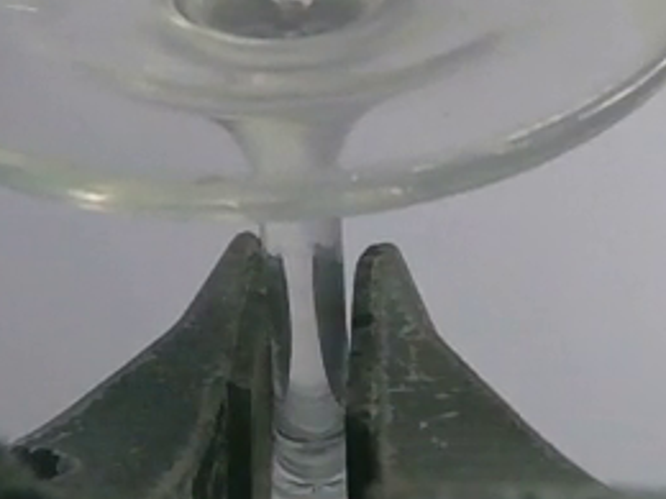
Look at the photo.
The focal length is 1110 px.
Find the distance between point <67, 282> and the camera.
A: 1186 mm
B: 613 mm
B

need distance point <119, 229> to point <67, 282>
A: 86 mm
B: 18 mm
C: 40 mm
C

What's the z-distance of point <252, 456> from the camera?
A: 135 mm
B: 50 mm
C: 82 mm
C

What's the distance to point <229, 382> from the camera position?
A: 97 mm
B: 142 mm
A

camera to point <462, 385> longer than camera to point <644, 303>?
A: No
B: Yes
A

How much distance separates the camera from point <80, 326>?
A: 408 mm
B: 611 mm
B

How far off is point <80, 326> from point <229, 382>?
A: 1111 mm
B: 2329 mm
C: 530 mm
C

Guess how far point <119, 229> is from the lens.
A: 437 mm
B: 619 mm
B

